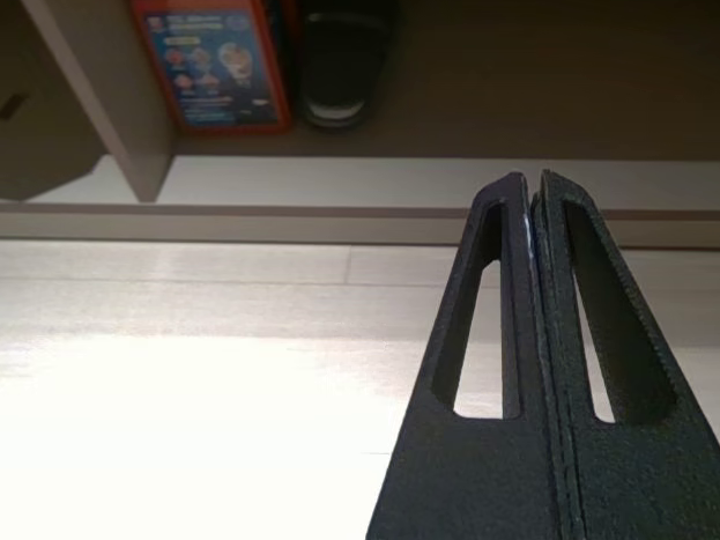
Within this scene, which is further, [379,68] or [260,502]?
[379,68]

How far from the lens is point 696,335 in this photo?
0.786 metres

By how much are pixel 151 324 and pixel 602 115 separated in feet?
1.903

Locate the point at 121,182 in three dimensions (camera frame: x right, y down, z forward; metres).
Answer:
(-0.271, -0.104, 0.913)

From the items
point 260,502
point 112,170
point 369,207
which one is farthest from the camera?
point 112,170

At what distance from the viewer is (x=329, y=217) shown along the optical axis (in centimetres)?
86.8

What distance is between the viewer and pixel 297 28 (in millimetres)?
919

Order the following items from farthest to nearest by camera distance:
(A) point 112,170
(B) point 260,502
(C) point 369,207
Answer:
1. (A) point 112,170
2. (C) point 369,207
3. (B) point 260,502

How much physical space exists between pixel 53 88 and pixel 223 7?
1.127ft

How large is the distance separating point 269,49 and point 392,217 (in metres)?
0.226

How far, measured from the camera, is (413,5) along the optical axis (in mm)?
1029

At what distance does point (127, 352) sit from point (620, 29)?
728 mm

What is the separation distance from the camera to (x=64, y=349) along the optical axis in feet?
2.930

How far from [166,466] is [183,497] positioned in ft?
0.126

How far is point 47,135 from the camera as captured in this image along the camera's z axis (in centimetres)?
97.2

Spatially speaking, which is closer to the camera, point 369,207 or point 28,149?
point 369,207

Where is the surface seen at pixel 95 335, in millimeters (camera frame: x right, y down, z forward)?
(-292, 72, 897)

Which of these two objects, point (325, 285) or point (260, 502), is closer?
point (260, 502)

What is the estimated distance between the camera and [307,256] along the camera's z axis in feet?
3.005

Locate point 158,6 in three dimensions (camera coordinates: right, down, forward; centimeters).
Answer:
(-20.3, -27.2, 79.2)

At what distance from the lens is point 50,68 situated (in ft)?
3.406

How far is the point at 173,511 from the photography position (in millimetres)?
776

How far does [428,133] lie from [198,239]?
30.5 centimetres
